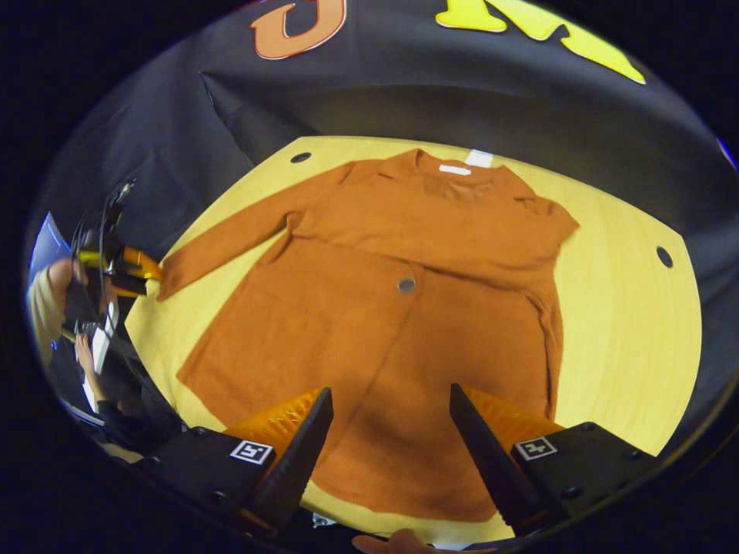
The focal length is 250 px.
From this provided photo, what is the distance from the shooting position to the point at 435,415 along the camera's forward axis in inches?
7.67

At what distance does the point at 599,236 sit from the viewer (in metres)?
0.276

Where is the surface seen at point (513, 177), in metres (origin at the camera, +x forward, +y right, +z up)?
(0.350, 0.247, 0.202)

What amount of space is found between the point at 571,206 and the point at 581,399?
0.368m

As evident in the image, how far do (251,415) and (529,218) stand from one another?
460mm

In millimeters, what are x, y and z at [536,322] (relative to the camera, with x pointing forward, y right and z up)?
(226, 184, -57)

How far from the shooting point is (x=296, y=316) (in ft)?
0.946

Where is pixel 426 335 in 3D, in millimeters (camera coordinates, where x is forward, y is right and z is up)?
(244, 58, -68)

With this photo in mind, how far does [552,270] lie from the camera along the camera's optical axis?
0.817ft

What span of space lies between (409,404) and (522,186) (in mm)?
403

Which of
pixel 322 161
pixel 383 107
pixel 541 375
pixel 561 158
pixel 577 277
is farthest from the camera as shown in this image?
pixel 322 161

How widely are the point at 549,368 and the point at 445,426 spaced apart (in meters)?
0.129

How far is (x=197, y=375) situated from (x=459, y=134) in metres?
0.686

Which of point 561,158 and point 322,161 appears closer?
point 561,158

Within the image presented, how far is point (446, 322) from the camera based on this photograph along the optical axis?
0.813 ft

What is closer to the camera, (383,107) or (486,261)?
(486,261)

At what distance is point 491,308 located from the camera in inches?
9.77

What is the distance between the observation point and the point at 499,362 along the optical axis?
0.212 m

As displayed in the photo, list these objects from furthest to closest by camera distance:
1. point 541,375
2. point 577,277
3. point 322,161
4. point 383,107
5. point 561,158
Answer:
point 322,161, point 383,107, point 561,158, point 577,277, point 541,375

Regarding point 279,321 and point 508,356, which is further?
point 279,321

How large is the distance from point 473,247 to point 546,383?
20.1cm

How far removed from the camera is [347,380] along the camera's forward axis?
229mm

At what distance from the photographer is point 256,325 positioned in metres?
0.293
